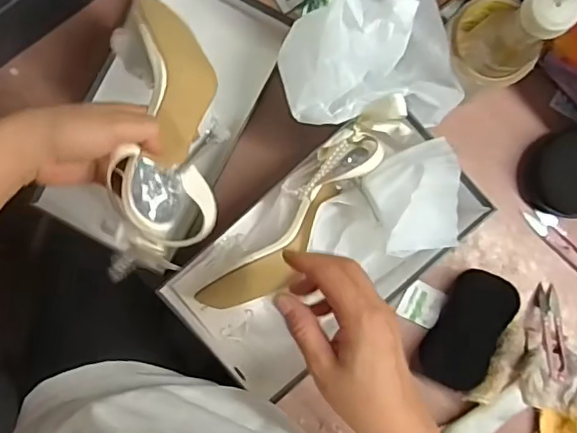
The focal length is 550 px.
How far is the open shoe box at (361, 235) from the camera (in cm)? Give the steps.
Endpoints: (203, 341), (432, 138)
Actual span ~ 31.0 cm
Span in pixels = sqrt((432 - 203)**2 + (341 - 138)**2) = 306 px
Distance = focal length * actual span / span in pixels = 550 * 31.0 / 306 = 55.7 cm
